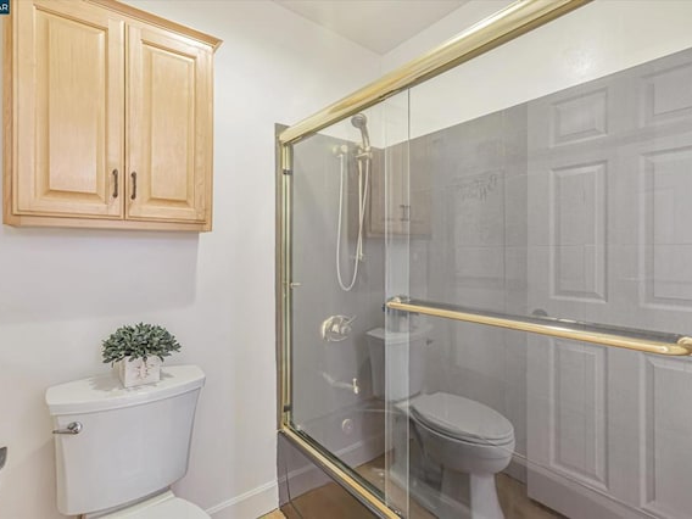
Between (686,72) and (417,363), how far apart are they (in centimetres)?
137

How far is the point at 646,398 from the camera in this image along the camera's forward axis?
4.23 feet

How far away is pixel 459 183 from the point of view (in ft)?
5.34

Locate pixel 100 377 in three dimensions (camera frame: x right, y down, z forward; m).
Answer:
(-0.89, 0.43, 1.35)

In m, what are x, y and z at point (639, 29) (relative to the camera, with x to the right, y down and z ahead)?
(1.00, -0.78, 1.29)

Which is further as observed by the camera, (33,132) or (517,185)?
(517,185)

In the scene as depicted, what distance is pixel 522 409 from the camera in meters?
1.53

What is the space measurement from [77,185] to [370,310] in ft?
4.25

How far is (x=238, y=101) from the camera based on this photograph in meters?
1.74

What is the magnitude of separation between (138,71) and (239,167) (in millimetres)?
540

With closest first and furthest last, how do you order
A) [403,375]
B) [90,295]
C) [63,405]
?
[63,405] → [90,295] → [403,375]

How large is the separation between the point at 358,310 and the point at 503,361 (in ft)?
2.30

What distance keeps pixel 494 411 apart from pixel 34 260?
1.81 meters

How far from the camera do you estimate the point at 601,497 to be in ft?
4.55

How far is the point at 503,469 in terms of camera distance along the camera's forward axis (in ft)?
4.75

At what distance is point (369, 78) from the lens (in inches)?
92.5

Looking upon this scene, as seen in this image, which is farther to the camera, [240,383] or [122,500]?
[240,383]

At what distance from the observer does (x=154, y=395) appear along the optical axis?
4.12 feet

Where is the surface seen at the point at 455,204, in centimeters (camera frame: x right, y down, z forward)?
(47, -24, 161)

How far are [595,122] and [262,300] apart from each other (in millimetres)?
1555

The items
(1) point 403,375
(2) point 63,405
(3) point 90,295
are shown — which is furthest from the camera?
(1) point 403,375

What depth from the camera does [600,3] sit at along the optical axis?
1292 mm

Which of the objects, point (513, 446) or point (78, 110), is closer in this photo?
point (78, 110)
